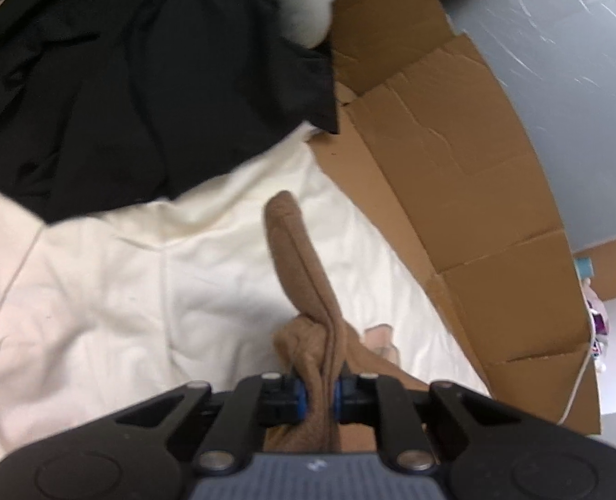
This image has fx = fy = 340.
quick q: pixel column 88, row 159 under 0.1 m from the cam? nope
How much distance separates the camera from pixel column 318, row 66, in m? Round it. Estimated at 0.25 m.
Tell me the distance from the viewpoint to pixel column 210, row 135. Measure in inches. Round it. It's about 8 in away.
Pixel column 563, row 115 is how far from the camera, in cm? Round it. Estimated at 33 cm.
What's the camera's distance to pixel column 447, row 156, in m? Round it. Roughly 0.43 m from the viewpoint.
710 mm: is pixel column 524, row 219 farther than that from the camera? nope
